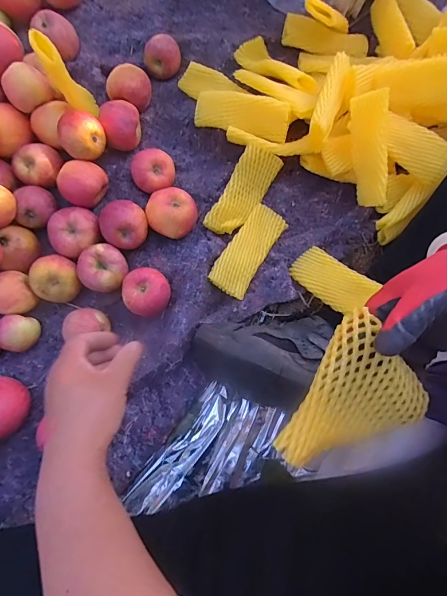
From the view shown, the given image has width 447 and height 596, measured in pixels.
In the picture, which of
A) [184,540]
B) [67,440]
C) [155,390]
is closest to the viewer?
[67,440]

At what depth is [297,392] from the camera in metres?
0.49

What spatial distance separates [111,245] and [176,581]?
1.416 ft

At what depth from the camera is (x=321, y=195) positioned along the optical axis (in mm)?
625

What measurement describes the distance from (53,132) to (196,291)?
1.080ft

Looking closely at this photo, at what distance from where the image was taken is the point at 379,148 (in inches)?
19.93

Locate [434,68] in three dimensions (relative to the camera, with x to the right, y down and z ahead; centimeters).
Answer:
(28.6, -31.2, 50.2)

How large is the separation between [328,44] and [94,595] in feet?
2.60

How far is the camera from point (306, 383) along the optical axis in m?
0.48

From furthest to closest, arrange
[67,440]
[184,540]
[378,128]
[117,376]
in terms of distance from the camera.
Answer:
[378,128]
[184,540]
[117,376]
[67,440]

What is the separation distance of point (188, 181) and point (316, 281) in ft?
0.89

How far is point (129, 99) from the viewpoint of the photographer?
597 millimetres

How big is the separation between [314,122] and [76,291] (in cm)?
42.2

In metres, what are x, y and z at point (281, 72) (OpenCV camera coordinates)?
(0.094, -0.369, 0.604)

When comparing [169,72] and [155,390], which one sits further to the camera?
[169,72]

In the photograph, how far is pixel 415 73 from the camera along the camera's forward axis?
51.4 centimetres

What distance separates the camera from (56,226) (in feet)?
1.80

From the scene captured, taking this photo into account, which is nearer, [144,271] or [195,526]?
[195,526]

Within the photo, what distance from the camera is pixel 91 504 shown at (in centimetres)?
29.5

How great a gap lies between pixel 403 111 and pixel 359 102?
10.5 cm

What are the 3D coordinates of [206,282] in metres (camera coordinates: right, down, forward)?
(-0.027, -0.023, 0.565)

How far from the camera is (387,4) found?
61.6 centimetres

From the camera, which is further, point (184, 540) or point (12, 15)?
point (12, 15)
